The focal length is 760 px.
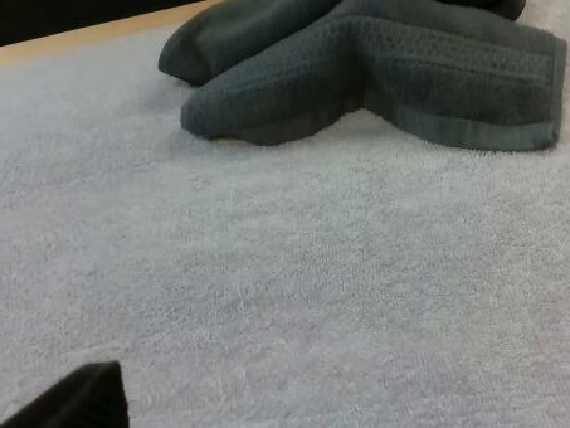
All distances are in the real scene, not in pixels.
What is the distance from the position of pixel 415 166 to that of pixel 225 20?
214 millimetres

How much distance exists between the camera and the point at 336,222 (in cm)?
46.1

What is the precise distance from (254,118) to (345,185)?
100 millimetres

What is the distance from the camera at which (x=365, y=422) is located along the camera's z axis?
0.358 metres

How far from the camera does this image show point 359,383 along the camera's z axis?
14.75 inches

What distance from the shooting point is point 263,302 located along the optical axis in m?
0.432

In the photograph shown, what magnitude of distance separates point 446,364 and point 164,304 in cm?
17.4

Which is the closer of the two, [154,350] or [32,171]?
[154,350]

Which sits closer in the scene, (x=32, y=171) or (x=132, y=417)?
(x=132, y=417)

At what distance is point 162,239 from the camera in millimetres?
497

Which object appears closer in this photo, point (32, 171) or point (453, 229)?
point (453, 229)

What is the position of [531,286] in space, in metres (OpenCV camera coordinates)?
(0.126, 0.037, 0.385)

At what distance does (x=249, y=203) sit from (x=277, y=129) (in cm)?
6.7

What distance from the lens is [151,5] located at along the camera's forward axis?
3.254 feet

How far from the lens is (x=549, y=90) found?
1.538ft

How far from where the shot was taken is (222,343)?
420mm

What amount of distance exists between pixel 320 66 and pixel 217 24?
0.125 meters

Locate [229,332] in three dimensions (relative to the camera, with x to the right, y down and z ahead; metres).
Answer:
(-0.031, 0.066, 0.423)

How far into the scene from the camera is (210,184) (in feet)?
1.717

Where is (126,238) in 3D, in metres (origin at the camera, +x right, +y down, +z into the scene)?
(-0.103, 0.016, 0.508)

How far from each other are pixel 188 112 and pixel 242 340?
8.58 inches
